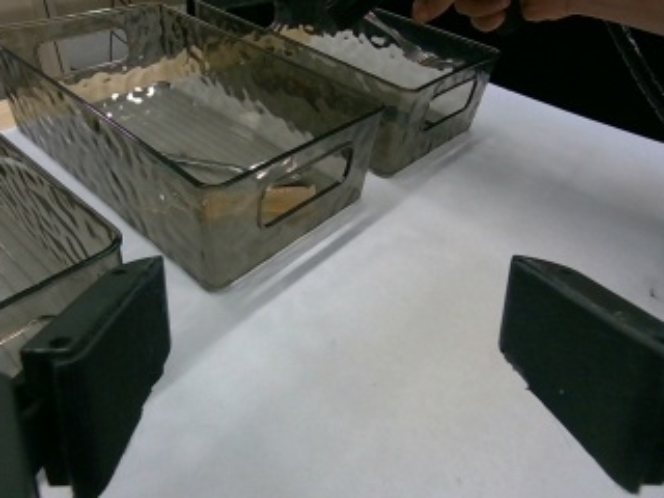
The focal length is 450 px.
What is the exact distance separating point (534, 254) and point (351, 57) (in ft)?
1.031

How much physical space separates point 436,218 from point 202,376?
0.209 meters

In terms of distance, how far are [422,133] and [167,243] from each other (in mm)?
229

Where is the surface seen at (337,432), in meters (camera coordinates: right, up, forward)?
(0.002, -0.086, 0.211)

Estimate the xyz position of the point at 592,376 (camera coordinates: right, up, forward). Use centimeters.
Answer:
(4.2, -2.1, 7.6)

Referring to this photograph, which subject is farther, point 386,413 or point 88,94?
point 88,94

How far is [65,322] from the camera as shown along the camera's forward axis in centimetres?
6.5

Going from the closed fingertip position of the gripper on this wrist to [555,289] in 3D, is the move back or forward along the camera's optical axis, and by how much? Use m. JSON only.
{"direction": "back", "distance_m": 0.031}

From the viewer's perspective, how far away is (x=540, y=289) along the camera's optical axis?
0.086m

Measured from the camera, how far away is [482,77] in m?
0.414

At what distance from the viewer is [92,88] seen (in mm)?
394

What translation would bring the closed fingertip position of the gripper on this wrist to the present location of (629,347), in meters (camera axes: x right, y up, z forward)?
(0.042, -0.007, -0.045)

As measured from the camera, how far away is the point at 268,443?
202mm

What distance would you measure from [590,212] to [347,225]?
209mm

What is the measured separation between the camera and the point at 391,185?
37.0 cm

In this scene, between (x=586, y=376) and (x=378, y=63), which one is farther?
(x=378, y=63)

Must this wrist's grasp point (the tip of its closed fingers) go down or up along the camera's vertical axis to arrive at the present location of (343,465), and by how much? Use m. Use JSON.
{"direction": "down", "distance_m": 0.089}

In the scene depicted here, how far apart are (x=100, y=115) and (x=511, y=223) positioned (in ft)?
0.969

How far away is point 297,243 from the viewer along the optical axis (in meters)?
0.302

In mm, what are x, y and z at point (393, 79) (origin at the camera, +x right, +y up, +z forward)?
(65, 183, 492)

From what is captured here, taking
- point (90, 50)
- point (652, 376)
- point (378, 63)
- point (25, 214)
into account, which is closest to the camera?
point (652, 376)

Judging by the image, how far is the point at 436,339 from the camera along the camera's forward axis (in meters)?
0.261

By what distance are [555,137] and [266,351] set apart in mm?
397

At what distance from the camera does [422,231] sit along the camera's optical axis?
33.2cm

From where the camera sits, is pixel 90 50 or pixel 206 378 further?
pixel 90 50

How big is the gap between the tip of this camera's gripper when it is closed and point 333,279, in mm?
170

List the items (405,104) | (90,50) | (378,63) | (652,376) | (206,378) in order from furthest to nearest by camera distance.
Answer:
(378,63)
(90,50)
(405,104)
(206,378)
(652,376)
